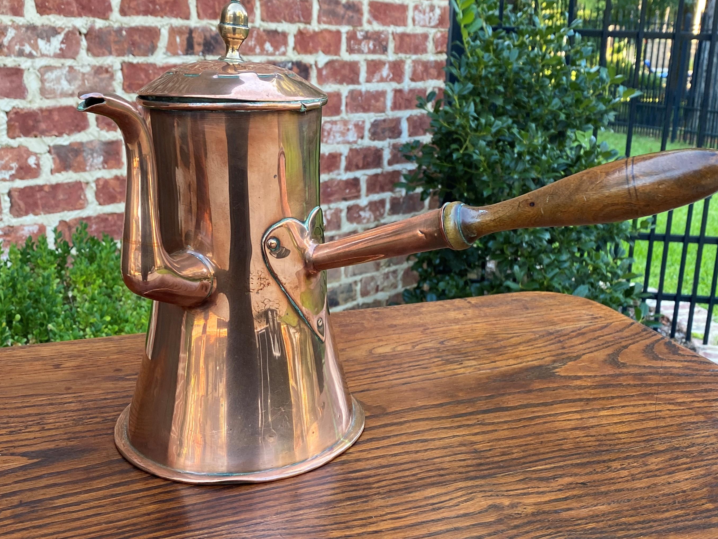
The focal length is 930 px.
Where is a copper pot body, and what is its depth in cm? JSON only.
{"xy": [248, 323], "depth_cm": 50.0}
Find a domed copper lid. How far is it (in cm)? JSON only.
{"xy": [231, 78], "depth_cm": 48.1}
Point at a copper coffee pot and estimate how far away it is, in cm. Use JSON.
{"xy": [278, 260], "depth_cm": 50.3}
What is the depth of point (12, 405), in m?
0.583
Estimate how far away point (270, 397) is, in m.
0.503
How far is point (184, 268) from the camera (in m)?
0.485
